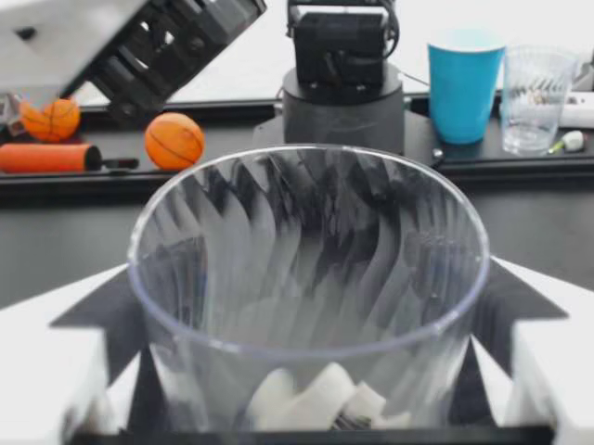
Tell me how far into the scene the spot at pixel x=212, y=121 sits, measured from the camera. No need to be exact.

29 in

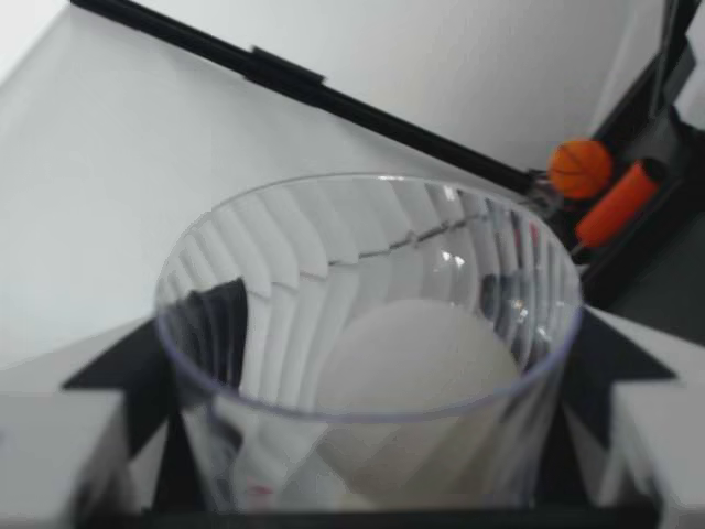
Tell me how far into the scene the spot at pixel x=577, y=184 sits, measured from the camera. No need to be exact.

30 in

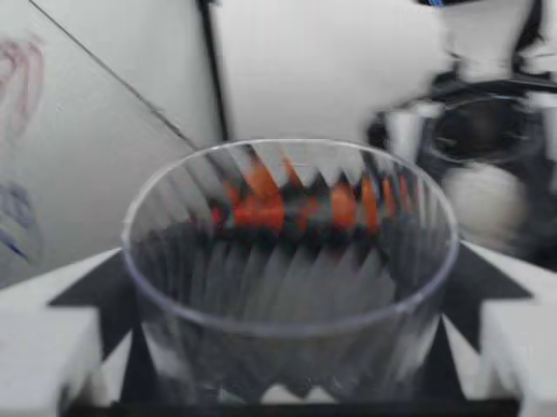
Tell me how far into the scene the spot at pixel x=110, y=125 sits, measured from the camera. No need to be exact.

26 in

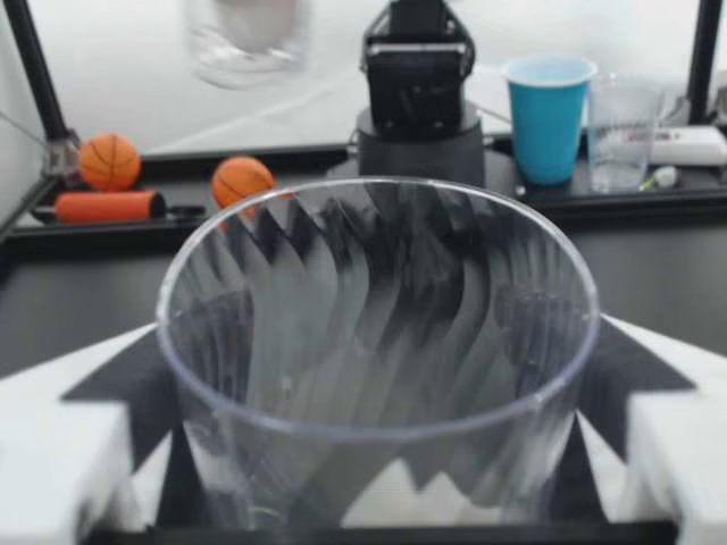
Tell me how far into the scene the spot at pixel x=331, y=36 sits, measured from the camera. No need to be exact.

35 in

